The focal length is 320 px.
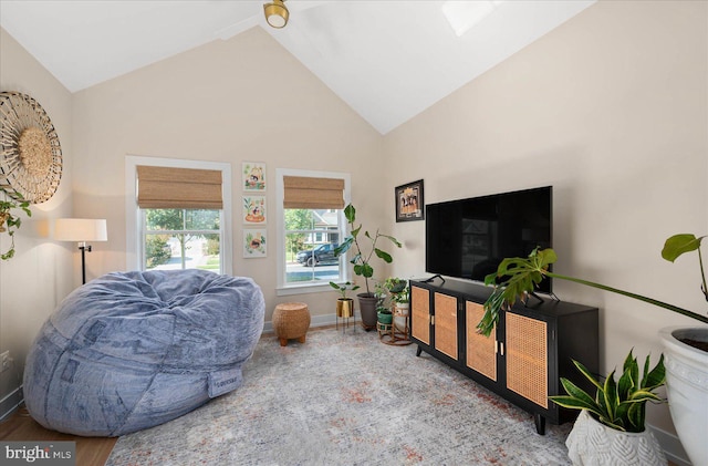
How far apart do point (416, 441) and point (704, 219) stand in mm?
1951

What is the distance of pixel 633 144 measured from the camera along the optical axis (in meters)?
1.90

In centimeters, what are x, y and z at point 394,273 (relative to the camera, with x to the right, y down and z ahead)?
(57, 58, 445)

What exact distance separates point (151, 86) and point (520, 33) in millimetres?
3764

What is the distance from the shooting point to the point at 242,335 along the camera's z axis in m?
2.50

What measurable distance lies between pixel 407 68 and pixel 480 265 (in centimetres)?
218

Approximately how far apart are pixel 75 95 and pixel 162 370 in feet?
10.2

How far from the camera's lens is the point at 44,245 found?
2.70 metres

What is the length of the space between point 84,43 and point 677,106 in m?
4.37

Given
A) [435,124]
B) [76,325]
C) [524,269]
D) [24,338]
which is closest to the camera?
[524,269]

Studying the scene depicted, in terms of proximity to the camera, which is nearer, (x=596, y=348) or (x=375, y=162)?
(x=596, y=348)

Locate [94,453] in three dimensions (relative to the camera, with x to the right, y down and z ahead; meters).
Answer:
(-1.48, 1.26, 1.80)

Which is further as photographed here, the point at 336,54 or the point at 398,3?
the point at 336,54

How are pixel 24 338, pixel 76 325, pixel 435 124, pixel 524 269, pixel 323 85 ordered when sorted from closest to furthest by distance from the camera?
pixel 524 269, pixel 76 325, pixel 24 338, pixel 435 124, pixel 323 85

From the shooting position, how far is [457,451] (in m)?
1.81

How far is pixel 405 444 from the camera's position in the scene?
1.87 meters

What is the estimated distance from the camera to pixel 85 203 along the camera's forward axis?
3.33 metres

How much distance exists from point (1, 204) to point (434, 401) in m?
3.08

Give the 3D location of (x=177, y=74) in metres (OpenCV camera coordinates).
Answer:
(-2.05, -1.84, 3.67)

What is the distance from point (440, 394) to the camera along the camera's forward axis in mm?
2428

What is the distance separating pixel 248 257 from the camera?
396cm

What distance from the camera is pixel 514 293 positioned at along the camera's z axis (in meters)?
1.50

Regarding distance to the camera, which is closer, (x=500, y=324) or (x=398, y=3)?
(x=500, y=324)
